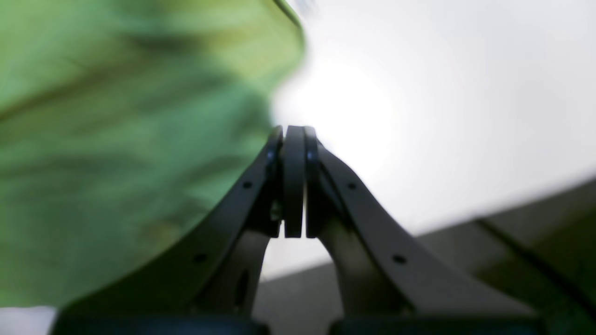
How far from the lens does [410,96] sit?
0.194 meters

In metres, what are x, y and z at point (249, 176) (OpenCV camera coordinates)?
(-0.017, 0.003, 0.086)

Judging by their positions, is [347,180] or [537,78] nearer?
[347,180]

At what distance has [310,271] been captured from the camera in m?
0.232

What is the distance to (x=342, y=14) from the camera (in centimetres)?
17.4

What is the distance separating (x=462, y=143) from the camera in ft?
0.690

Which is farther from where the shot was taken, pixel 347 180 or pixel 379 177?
pixel 379 177

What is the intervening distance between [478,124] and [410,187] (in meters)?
0.073

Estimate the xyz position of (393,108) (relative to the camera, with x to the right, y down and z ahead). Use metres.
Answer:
(0.073, -0.046, 0.196)

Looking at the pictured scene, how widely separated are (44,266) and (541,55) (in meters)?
0.418

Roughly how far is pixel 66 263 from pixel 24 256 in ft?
0.095

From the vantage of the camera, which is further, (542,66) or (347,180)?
(542,66)

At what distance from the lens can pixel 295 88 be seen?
0.185 metres

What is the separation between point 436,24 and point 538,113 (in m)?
0.119

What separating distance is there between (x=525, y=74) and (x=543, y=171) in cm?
9.2

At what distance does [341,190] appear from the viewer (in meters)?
0.079

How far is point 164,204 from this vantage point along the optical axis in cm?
19.6

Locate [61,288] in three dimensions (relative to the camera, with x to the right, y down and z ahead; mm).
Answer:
(-189, 96, 200)

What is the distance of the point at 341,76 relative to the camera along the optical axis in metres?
0.186

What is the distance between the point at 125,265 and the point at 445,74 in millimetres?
289

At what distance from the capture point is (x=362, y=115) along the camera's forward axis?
195mm
